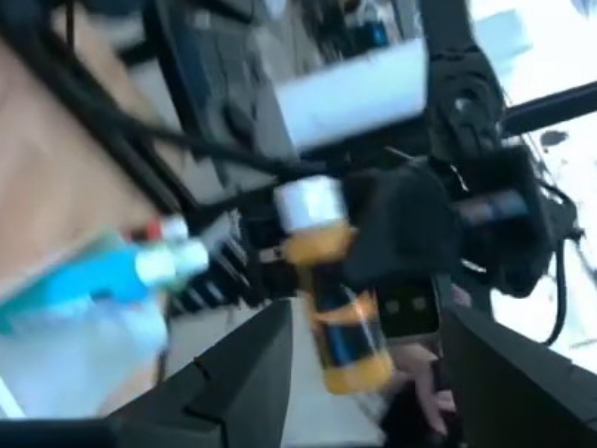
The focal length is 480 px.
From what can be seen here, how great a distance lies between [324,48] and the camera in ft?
13.998

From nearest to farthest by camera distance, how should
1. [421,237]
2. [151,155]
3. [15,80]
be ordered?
[421,237] → [15,80] → [151,155]

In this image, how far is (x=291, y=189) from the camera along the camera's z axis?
0.218m

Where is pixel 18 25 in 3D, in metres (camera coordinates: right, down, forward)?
(-0.294, -0.208, 0.522)

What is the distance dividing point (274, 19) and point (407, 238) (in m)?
1.111

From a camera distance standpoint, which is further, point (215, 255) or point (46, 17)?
point (215, 255)

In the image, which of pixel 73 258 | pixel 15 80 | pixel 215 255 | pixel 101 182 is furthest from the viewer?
pixel 215 255

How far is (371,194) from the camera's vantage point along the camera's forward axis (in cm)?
23.8

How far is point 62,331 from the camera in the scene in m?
0.488

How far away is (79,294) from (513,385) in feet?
1.260

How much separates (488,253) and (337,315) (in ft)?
0.348

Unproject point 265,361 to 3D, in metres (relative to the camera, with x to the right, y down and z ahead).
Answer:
(-0.005, 0.022, 0.077)

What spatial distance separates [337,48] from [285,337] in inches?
175.50

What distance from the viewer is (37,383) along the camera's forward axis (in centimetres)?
44.3

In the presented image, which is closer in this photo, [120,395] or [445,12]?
[445,12]

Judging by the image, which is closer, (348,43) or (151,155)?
(151,155)

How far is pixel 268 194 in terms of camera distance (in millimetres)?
734

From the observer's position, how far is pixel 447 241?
24.9cm

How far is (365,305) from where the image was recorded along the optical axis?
214 mm

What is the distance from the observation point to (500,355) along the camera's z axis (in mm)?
76

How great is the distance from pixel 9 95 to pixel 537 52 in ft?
15.206

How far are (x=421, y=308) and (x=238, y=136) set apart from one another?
28.04 inches

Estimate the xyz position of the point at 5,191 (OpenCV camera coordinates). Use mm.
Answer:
(-283, -31, 476)
